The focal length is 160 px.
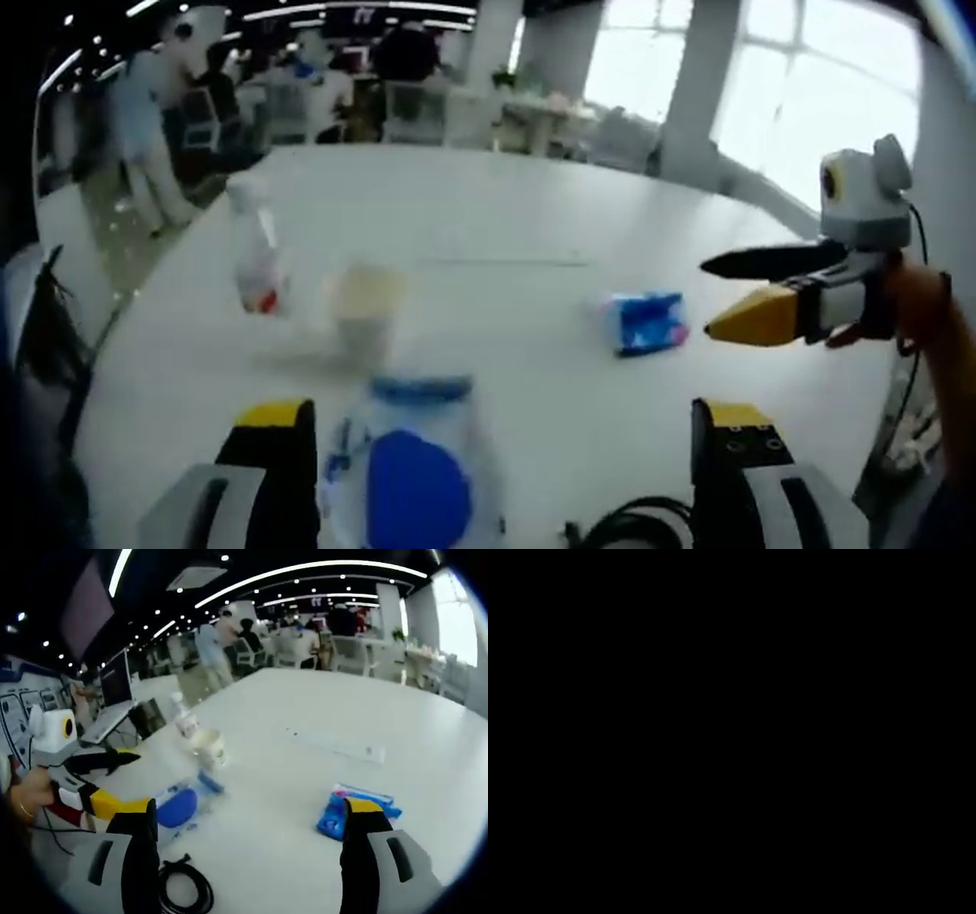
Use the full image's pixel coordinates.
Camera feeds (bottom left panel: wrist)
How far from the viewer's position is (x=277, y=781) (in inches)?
12.07

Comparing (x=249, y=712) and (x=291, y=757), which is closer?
(x=291, y=757)

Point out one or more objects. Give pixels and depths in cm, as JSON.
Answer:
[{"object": "blue packet", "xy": [337, 813], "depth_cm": 20.1}]

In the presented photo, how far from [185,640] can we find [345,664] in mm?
4420

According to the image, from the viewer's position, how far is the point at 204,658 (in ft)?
7.747

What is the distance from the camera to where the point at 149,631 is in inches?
137.95

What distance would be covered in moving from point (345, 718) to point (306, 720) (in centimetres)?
12.2

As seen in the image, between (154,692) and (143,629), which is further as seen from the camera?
(143,629)

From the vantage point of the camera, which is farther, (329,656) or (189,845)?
(329,656)

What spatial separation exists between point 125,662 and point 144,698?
136.0 cm

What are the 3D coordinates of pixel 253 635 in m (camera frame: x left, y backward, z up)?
(-0.147, -2.402, 1.613)

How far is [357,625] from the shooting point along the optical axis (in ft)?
4.848

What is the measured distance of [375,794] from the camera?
0.210m

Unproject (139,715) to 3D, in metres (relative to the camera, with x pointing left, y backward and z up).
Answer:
(1.232, -1.651, 0.188)

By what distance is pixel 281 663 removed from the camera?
2326 mm

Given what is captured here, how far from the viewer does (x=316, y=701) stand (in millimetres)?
530

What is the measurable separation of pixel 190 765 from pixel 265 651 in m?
2.748

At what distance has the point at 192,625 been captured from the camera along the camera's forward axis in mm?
3906
